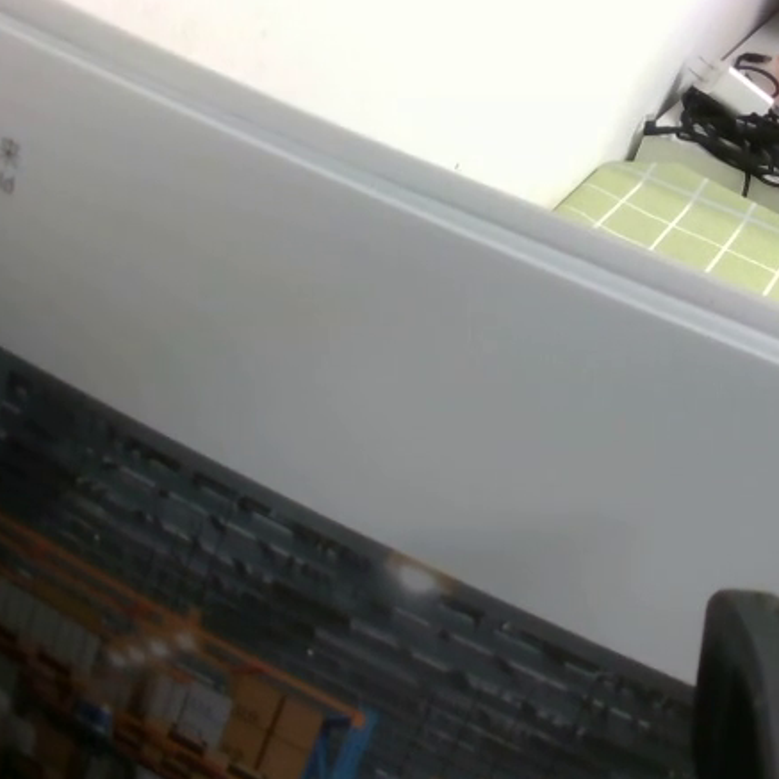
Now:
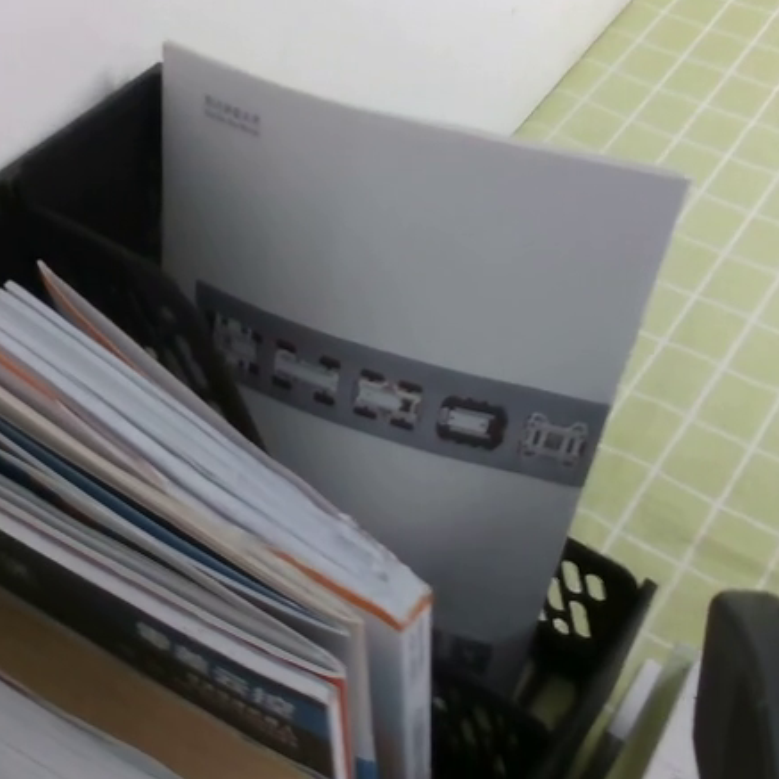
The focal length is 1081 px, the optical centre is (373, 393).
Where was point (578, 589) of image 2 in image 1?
out of view
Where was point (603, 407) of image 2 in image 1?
out of view
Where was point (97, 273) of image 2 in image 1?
out of view
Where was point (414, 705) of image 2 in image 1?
out of view
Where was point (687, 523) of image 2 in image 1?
out of view
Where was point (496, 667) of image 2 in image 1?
out of view
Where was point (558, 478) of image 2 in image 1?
out of view
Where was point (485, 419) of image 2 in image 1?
out of view
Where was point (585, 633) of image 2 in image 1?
out of view
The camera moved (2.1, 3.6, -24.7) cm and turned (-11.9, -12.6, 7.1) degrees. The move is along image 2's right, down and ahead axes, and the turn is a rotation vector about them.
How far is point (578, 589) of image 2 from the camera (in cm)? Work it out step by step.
Same point in image 1: out of view, so can't triangulate
Depth ≈ 51.5 cm
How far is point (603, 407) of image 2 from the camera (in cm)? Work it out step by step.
Same point in image 1: out of view, so can't triangulate
Depth ≈ 43.0 cm
